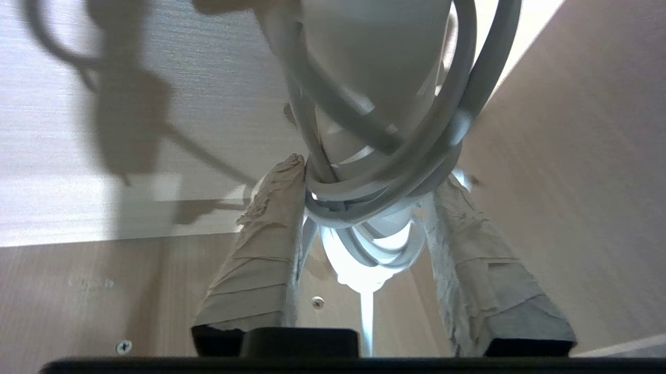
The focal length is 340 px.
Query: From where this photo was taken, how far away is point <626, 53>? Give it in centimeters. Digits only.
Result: 11
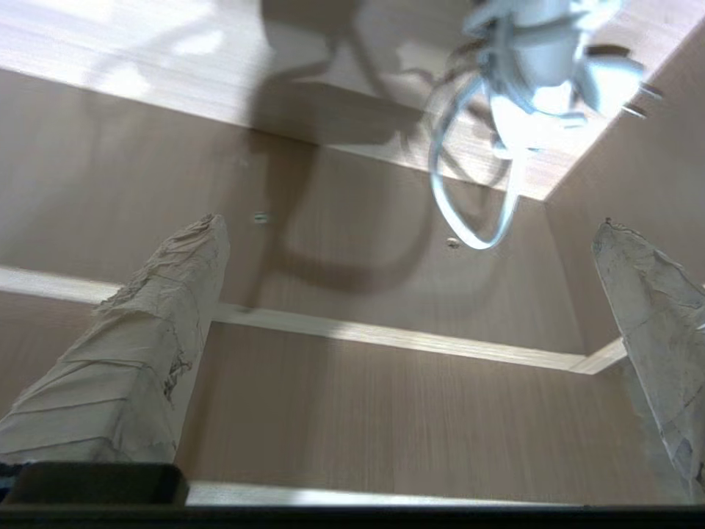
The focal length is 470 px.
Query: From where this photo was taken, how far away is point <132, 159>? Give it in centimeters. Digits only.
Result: 24
